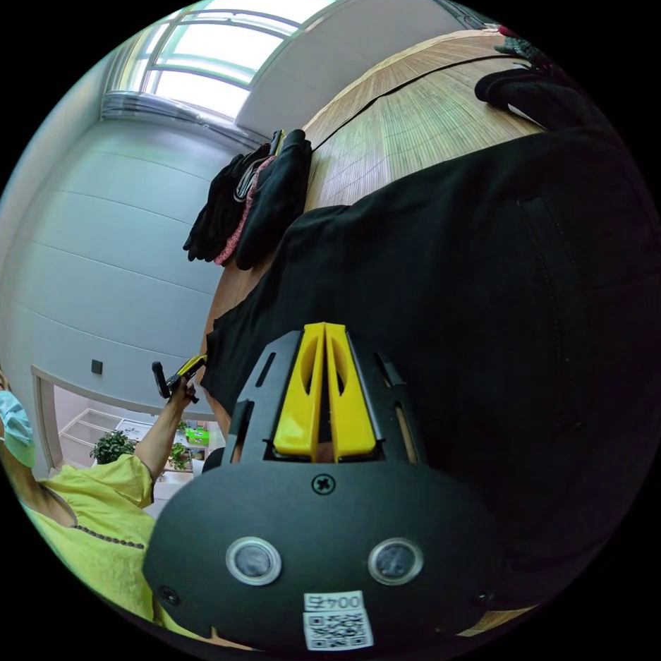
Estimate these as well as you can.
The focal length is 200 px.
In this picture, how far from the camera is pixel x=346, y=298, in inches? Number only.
7.4
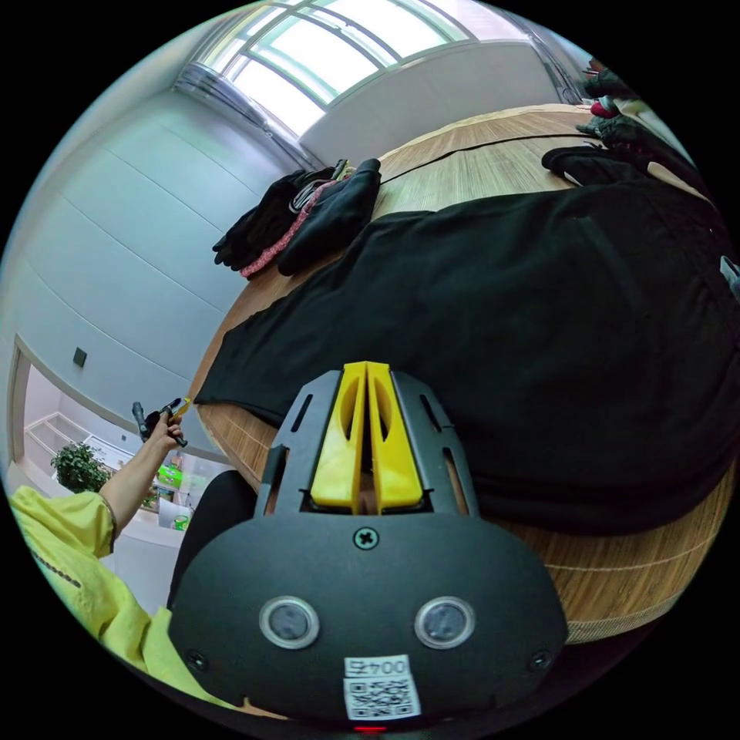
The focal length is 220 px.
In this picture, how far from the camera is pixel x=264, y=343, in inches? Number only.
13.7
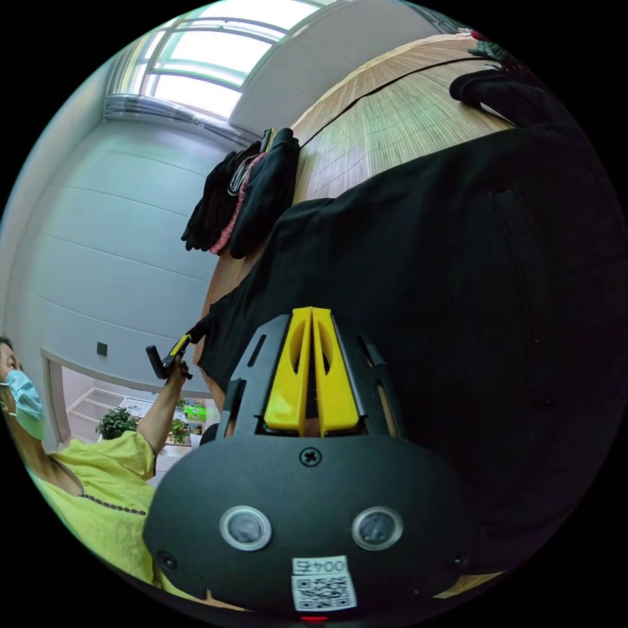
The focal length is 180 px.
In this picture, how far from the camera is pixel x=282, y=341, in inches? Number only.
3.7
